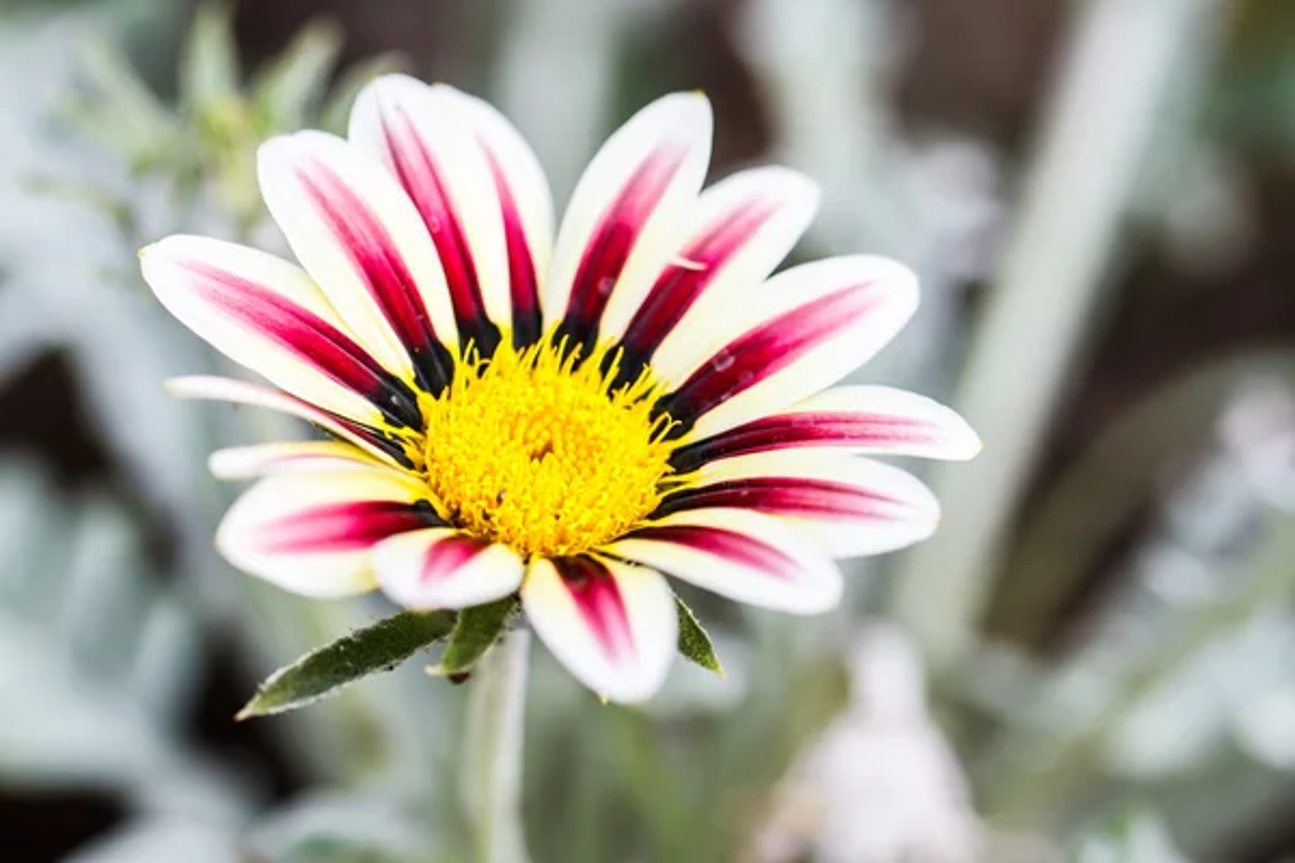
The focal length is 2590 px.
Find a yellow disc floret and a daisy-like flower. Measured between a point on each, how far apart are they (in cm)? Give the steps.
Yellow disc floret: at (544, 449), depth: about 23.2 cm
Daisy-like flower: at (551, 380), depth: about 23.8 cm
Difference across the image: about 0.6 cm
Depth difference = 23.8 - 23.2 = 0.6 cm
Straight-line distance = sqrt(difference across the image^2 + depth difference^2) = sqrt(0.6^2 + 0.6^2) = 0.8 cm
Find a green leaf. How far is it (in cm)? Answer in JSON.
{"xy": [348, 661], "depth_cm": 20.8}
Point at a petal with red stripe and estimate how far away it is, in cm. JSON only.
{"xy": [844, 428], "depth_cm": 22.4}
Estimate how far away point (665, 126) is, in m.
0.24
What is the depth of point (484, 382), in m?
0.23
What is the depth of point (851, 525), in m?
0.21
